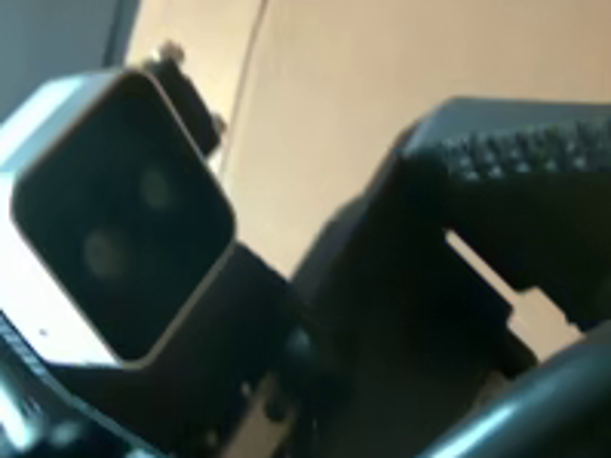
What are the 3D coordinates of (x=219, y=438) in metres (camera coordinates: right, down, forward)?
(-0.017, 0.043, 0.200)

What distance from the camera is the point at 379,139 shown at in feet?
3.338

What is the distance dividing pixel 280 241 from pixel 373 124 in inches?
5.91

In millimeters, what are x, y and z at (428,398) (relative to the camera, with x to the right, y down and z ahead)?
(27, 38, 219)

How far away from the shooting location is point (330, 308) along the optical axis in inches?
8.02

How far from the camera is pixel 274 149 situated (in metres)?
1.049

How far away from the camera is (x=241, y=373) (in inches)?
8.19

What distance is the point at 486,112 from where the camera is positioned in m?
0.217

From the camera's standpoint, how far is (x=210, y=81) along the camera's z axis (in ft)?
3.557

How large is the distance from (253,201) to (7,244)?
87.8 centimetres

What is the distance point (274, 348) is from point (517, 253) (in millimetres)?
61

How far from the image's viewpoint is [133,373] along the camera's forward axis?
0.193m

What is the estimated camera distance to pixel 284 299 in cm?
21.1

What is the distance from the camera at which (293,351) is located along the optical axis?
0.203m

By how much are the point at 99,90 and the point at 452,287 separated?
0.095 m

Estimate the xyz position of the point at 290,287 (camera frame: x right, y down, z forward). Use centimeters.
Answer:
(-0.3, 1.3, 21.7)
